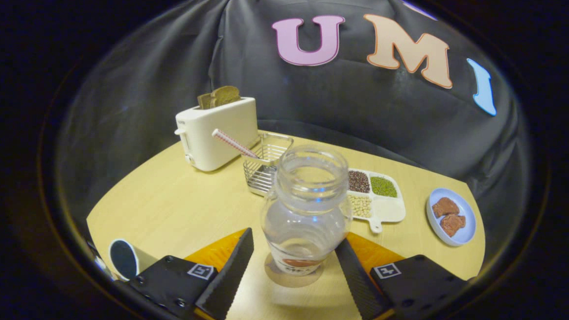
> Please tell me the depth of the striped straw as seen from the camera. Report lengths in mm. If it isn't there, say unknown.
233
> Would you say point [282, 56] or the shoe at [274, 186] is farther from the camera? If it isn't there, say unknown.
unknown
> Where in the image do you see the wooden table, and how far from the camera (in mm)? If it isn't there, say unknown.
[177, 204], 274 mm
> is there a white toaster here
yes
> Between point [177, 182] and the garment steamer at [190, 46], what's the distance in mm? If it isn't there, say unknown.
unknown
